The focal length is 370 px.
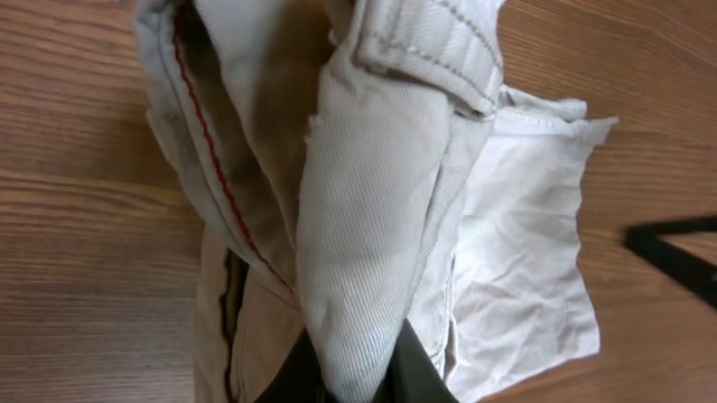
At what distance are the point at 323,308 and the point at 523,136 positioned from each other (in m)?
0.317

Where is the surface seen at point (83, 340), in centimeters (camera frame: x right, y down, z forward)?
(-18.8, 9.4, 24.4)

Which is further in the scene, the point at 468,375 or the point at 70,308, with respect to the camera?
the point at 468,375

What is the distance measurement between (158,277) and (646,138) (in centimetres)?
50.7

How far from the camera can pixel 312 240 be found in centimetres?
7.4

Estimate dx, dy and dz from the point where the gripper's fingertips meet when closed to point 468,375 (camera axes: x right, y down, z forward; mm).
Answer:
(103, 129, 245)

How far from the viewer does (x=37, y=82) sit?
219 millimetres

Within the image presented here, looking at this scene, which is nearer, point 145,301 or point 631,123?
point 145,301

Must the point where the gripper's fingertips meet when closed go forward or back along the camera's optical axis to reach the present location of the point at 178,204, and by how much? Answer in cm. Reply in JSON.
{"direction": "forward", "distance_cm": 15.8}

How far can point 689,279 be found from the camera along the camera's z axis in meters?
0.229

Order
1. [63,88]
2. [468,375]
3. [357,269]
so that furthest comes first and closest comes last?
[468,375] > [63,88] > [357,269]

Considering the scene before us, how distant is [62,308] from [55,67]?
0.154m

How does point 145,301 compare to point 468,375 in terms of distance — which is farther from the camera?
point 468,375

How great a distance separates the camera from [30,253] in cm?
22.8

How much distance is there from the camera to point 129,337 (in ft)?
0.831

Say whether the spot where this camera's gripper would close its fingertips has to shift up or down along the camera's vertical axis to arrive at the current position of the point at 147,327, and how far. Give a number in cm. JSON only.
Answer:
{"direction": "down", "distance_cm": 5.5}

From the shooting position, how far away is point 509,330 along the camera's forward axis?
13.89 inches

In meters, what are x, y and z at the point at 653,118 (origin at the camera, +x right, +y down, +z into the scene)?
(0.332, -0.096, 0.407)

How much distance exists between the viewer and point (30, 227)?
227 millimetres

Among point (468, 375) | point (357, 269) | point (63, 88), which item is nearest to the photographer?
point (357, 269)

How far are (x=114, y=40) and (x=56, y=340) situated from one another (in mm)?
200

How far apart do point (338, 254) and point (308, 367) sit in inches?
0.83

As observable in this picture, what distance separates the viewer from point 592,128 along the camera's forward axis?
1.208 feet

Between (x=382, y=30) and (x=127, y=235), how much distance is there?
24.1 centimetres

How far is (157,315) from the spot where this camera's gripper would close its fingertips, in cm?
22.2

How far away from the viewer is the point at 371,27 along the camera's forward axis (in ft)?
0.258

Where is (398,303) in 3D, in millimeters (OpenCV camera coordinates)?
(8, 20, 73)
